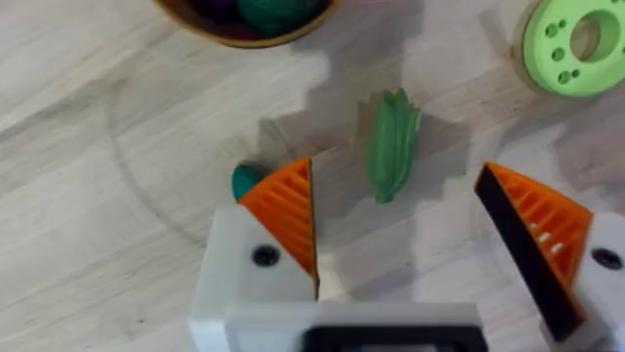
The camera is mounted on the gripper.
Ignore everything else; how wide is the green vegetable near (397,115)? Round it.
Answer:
about 4 cm
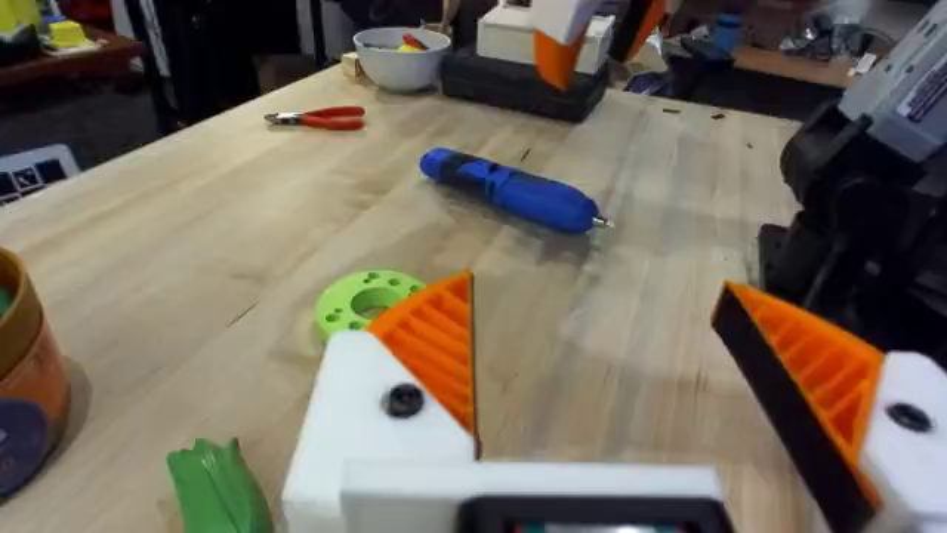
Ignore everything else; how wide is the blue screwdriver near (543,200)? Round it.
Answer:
about 4 cm
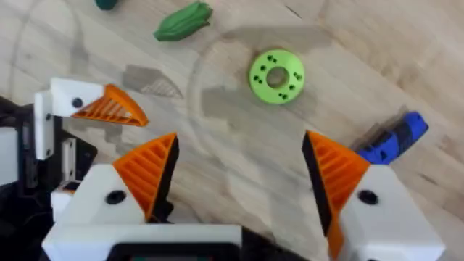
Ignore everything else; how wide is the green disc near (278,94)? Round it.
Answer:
about 9 cm
